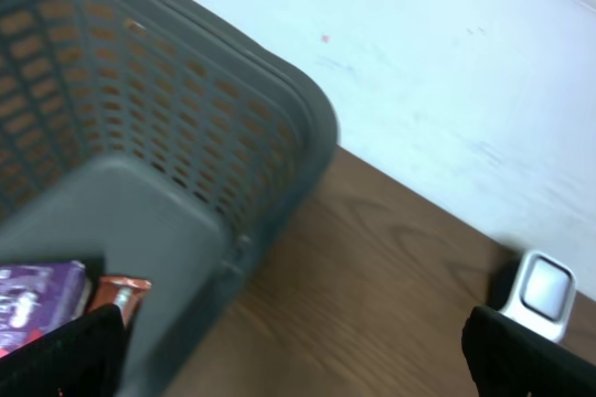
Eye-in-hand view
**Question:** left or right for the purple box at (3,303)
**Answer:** left

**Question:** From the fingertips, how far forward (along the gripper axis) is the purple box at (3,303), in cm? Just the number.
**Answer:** 17

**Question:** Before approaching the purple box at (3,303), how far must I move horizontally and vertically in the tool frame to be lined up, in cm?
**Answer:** left: 25; down: 15

